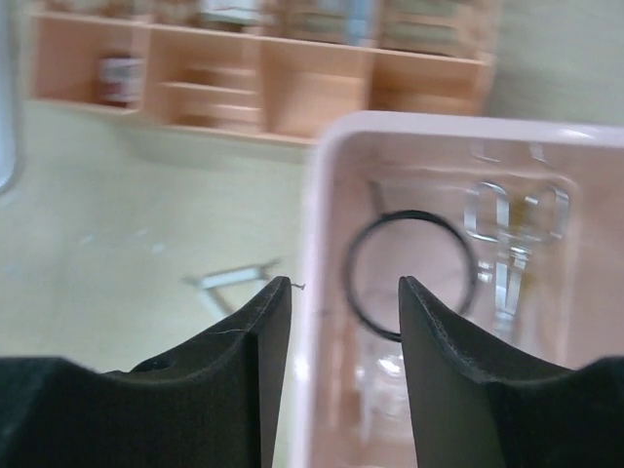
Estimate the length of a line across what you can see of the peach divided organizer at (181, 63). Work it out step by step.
True span ~ 33.2 cm
Edge pixels: (35, 71), (492, 71)
Apparent span = 492 - 35 = 457 px
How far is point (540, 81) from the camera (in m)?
0.366
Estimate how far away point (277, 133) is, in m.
0.353
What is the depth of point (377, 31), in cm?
33.5
